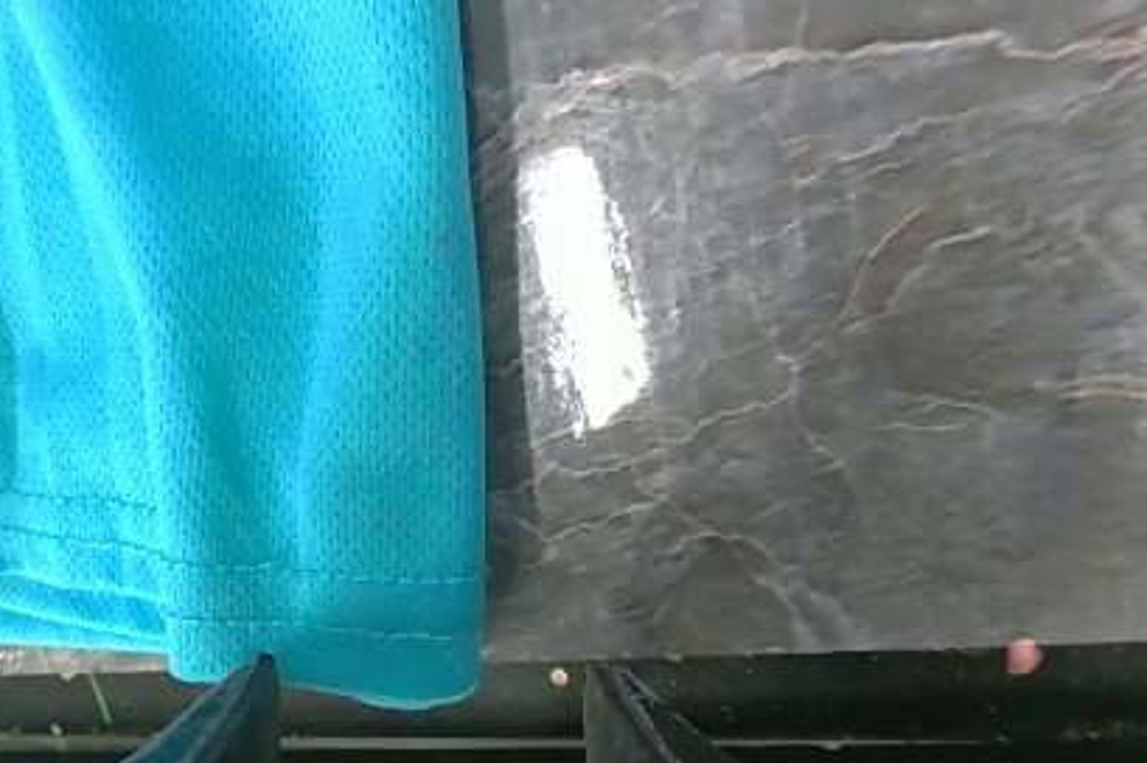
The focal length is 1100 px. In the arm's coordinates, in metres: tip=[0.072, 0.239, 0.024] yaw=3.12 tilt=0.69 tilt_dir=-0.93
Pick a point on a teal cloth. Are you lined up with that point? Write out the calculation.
Teal cloth: pixel (18, 256)
Spot straight below the gripper: (446, 682)
Error right in the picture ≈ -0.077 m
Error up in the picture ≈ 0.054 m
Picture right, in the arm's axes = (cos(yaw), sin(yaw)) = (cos(3.12), sin(3.12)) = (-1.000, 0.022)
Picture up, in the arm's axes = (-sin(yaw), cos(yaw)) = (-0.022, -1.000)
Move = error right × picture right + error up × picture up = -0.077 × (-1.000, 0.022) + 0.054 × (-0.022, -1.000) = (0.076, -0.056) m
Target = tip + move = (0.072, 0.239) + (0.076, -0.056) = (0.148, 0.183) m
Length of the move = √(0.076² + (-0.056)²) = 0.094 m
Lined up (within 0.02 m)? 0.094 ≥ 0.02, so no
